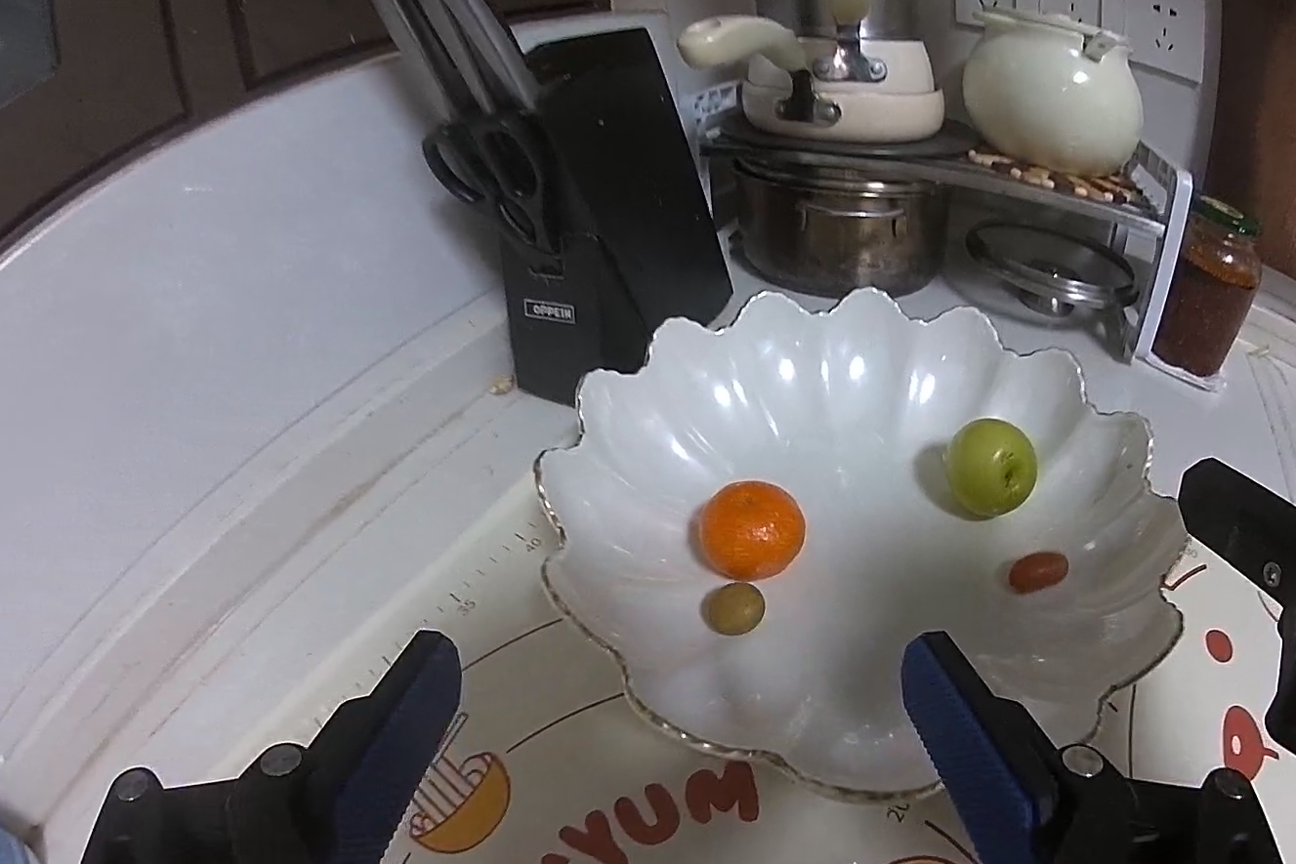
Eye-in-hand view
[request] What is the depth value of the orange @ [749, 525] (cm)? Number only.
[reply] 25
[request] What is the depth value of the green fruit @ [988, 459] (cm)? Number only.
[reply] 26
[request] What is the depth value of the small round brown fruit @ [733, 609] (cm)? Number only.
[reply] 24
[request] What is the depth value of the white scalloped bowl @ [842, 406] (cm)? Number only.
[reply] 34
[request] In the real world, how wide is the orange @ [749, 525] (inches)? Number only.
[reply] 2
